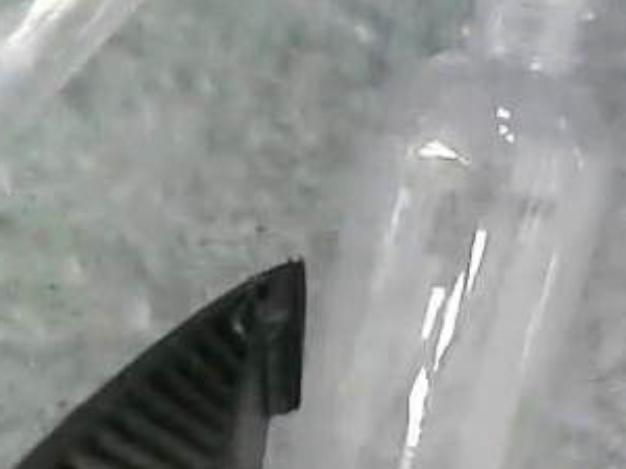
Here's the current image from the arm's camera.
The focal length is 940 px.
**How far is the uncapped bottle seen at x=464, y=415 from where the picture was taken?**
Approx. 19.3 centimeters

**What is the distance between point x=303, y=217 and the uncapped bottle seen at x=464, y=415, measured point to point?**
Approx. 5.4 centimeters

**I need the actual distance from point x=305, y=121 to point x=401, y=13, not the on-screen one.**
Approx. 2.6 centimeters

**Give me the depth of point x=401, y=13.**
Approx. 16.4 centimeters

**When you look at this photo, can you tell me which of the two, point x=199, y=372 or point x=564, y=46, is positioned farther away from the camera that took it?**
Point x=564, y=46

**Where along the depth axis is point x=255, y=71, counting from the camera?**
Approx. 16.9 centimeters

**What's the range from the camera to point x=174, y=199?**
Approx. 17.7 centimeters

